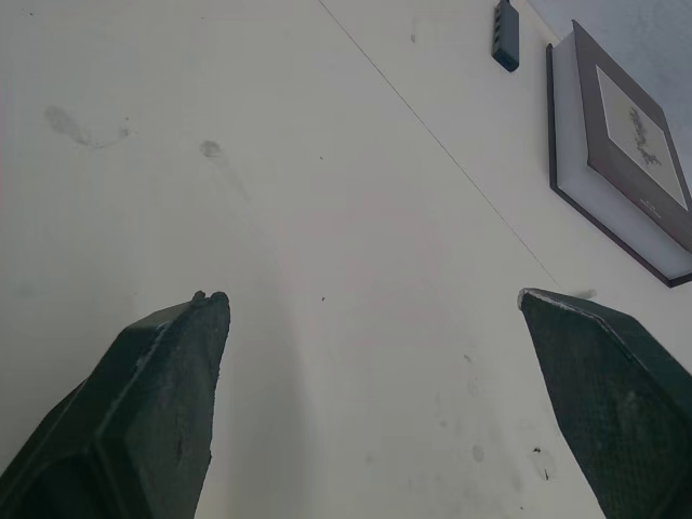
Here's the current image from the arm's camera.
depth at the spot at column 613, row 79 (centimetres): 47.0
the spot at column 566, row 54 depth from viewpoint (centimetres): 44.9
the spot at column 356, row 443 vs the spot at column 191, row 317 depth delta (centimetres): 7.6
